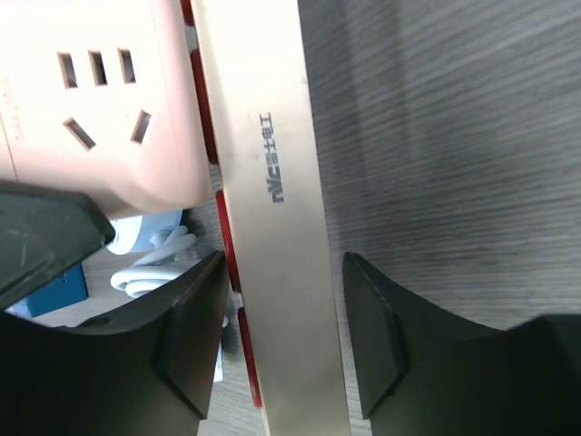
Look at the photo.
The estimated depth of the spot at (501, 42) from the camera is 0.115 m.
The spot at (487, 174) sits 0.125 m from the camera.
The cream power strip at (271, 210) lies at a distance from the spot at (220, 308) of about 0.050 m.
